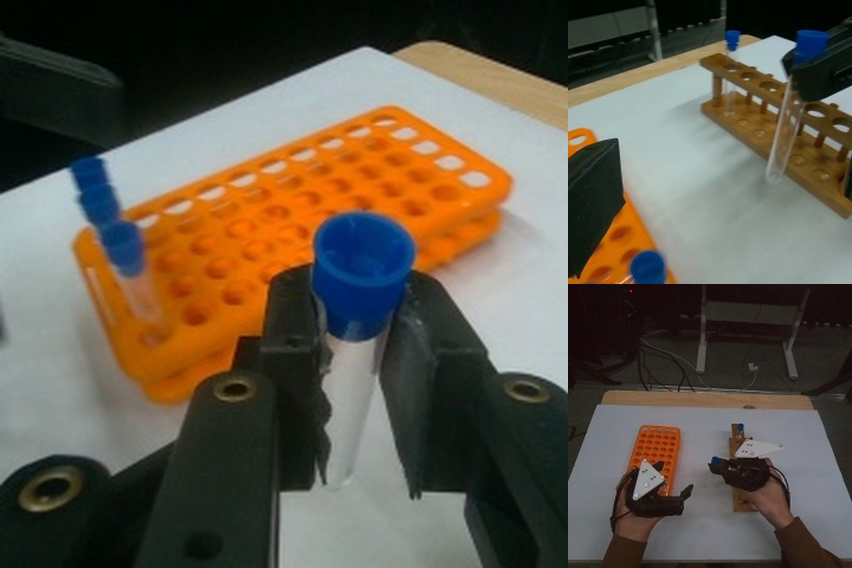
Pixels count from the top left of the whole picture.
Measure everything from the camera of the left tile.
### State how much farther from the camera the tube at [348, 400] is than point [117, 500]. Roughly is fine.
3 centimeters

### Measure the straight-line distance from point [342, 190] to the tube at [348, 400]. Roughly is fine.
24 centimeters

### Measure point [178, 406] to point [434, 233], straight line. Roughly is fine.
17 centimeters

